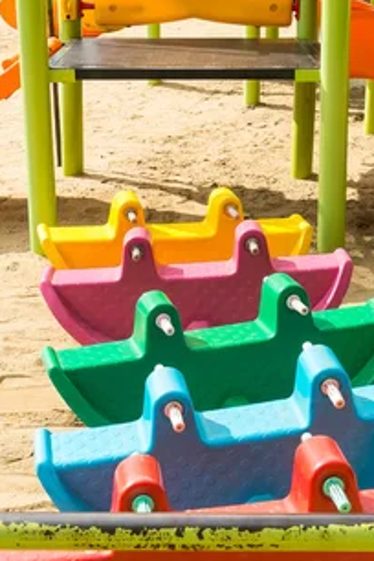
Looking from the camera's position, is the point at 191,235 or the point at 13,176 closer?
the point at 191,235

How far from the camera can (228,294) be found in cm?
321

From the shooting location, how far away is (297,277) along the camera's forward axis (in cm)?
327

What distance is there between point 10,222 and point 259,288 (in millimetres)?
1733

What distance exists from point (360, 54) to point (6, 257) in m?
1.63

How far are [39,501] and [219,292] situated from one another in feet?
3.29

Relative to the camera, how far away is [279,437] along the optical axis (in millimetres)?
2141

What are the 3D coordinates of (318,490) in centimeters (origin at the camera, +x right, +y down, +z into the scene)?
(23, 36, 182)

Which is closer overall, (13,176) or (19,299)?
(19,299)

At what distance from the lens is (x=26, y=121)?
3882mm

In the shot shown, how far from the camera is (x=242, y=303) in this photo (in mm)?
3223

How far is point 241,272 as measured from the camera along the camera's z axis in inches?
126

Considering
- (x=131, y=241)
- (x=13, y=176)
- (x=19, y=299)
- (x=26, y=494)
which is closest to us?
(x=26, y=494)

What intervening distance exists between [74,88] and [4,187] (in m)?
0.60

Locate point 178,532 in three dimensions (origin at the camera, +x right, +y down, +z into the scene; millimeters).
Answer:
(-11, 348, 1460)

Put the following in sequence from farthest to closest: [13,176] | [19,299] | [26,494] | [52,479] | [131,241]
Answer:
1. [13,176]
2. [19,299]
3. [131,241]
4. [26,494]
5. [52,479]

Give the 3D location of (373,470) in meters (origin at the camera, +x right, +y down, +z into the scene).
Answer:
(0.40, 0.41, 2.25)

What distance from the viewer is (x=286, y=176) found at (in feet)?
17.4

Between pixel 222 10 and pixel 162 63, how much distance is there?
2.08 feet

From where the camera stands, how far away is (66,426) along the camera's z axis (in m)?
2.84

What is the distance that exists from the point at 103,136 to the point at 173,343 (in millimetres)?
3728

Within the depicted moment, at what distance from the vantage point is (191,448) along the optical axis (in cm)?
209
